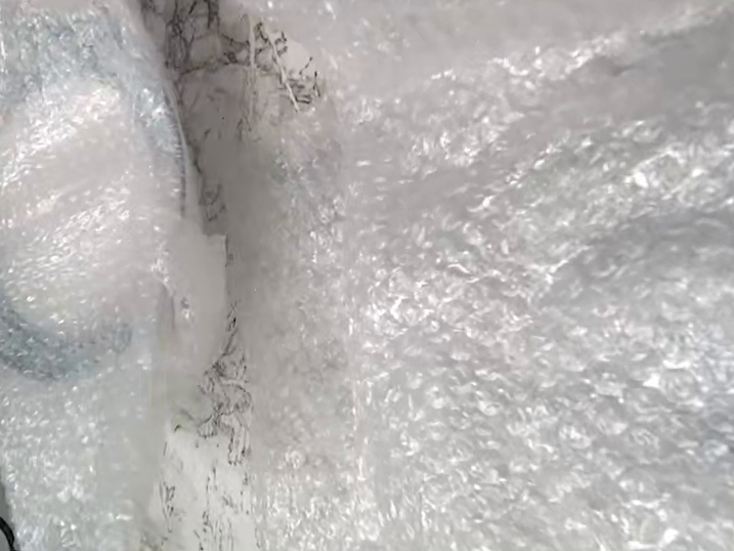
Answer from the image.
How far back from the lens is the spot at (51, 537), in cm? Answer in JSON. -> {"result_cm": 36.4}
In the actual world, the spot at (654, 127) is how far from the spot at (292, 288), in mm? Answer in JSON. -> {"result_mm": 169}
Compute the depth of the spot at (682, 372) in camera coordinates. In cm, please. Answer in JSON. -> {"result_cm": 20.2}
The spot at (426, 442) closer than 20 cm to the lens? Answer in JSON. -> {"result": false}
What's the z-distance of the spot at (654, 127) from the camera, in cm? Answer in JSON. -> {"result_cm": 20.5}
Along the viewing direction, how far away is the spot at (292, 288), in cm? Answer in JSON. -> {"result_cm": 32.2}
